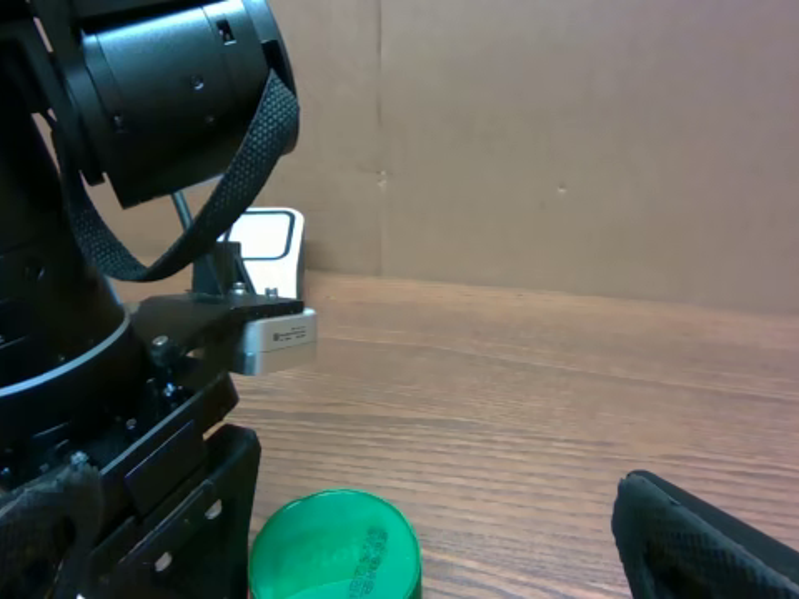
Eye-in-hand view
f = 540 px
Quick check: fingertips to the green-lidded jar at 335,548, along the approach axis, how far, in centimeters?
7.6 centimeters along the approach axis.

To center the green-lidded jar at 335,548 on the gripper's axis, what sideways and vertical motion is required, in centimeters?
Shift 0.9 centimeters left and 10.3 centimeters down.

